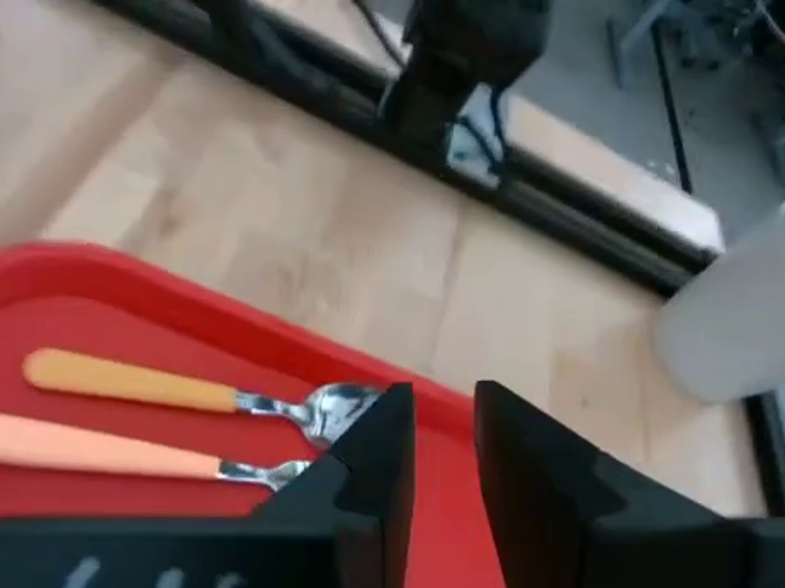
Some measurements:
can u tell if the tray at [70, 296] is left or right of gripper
Left
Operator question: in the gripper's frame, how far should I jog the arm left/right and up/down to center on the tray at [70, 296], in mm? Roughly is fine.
Left: 165 millimetres, then down: 33 millimetres
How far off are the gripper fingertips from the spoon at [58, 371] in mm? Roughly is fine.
Roughly 204 millimetres
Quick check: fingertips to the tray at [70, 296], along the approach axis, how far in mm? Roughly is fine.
Roughly 155 millimetres
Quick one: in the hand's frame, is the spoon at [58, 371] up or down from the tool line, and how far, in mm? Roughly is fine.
Down: 55 millimetres
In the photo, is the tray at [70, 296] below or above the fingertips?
Above
